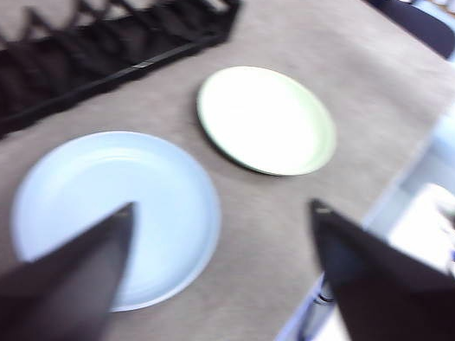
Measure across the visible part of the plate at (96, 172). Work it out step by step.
True span ≈ 19.9 cm
Edges: (34, 167), (207, 262)
Span in pixels = √((207 - 34)² + (262 - 167)²) = 197 px
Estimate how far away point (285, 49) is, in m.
0.71
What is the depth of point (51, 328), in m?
0.08
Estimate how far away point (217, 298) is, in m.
0.40
